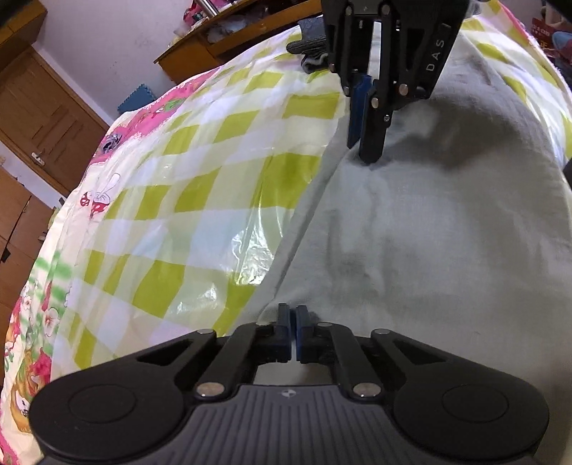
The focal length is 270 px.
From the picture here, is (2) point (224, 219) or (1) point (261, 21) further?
(1) point (261, 21)

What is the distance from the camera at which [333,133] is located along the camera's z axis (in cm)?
21.5

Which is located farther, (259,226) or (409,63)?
(259,226)

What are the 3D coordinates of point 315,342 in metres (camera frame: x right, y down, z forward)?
(0.010, 0.036, 0.096)

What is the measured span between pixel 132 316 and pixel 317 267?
0.624 feet

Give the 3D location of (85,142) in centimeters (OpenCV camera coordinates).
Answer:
(-206.0, -106.6, 196.1)

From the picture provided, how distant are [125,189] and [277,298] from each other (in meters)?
0.378

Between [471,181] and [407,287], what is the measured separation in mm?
80

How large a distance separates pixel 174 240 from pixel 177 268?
0.035 m

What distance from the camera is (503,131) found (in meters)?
0.126

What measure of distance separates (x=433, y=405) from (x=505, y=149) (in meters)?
0.167

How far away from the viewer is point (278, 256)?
0.182m

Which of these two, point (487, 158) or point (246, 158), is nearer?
point (487, 158)

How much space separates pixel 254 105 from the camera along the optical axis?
31.9 cm

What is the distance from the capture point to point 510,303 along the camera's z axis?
9.4 cm

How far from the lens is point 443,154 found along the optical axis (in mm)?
153

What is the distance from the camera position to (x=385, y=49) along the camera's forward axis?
0.111 m

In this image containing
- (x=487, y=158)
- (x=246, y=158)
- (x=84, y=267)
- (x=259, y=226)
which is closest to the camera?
(x=487, y=158)

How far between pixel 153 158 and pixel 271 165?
27.3 centimetres

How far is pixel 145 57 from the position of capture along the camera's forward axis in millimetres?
1519

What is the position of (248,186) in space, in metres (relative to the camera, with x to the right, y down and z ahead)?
(-0.035, -0.053, 0.227)

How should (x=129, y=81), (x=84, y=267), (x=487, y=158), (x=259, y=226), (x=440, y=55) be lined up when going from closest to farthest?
(x=440, y=55) → (x=487, y=158) → (x=259, y=226) → (x=84, y=267) → (x=129, y=81)

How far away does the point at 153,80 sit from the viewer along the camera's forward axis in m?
1.740
